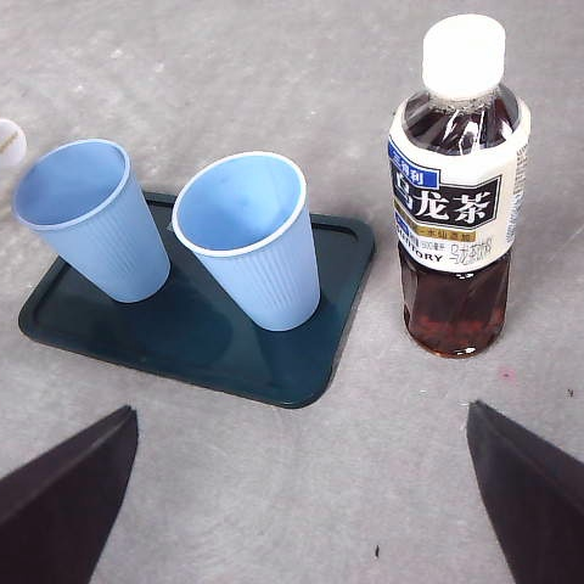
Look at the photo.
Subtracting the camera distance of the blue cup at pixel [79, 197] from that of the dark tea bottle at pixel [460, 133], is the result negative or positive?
negative
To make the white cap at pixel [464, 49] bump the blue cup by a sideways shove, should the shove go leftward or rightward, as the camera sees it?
leftward
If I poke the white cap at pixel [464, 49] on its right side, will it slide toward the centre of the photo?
yes
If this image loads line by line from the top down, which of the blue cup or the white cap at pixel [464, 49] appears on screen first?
the white cap
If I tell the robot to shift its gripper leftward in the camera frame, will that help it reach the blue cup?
yes
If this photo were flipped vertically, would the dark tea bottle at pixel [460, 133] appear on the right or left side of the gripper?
right
